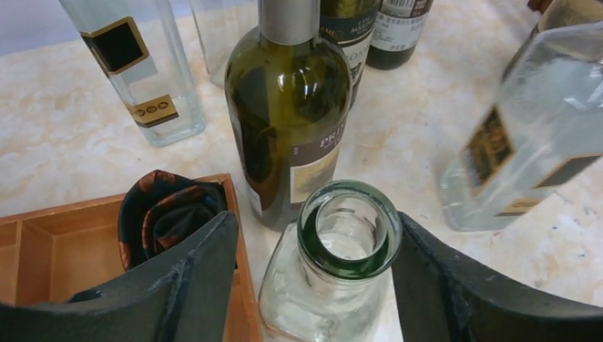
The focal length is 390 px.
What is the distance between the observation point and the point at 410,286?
0.406 ft

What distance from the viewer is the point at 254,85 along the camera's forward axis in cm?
20.3

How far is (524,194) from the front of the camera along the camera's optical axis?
29.3 centimetres

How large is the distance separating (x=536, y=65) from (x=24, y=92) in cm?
49.4

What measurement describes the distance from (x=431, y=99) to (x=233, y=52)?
302mm

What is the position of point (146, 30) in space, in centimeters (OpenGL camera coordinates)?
(-11.2, 10.1, -28.5)

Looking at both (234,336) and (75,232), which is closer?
(234,336)

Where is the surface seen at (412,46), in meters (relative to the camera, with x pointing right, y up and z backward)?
(0.125, 0.140, -0.438)

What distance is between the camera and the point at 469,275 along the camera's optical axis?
0.09 metres

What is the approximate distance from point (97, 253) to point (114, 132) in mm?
131

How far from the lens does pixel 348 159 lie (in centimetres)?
41.4

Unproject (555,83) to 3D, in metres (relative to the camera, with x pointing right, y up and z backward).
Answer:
(0.143, 0.049, -0.216)

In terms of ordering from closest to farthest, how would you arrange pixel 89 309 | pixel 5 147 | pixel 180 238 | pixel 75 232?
pixel 89 309, pixel 180 238, pixel 75 232, pixel 5 147

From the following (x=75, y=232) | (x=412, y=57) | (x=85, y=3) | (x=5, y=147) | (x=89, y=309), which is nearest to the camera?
(x=89, y=309)

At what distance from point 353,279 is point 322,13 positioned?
0.802 feet

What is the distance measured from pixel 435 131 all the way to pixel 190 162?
26.6 centimetres

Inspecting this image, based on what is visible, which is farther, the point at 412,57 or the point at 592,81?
the point at 412,57

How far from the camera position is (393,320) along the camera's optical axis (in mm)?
342

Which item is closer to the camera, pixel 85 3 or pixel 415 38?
pixel 85 3

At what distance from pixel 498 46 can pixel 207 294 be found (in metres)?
0.51

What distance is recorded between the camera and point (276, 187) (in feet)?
0.90

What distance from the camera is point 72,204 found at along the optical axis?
1.087 ft

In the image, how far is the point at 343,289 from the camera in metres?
0.12
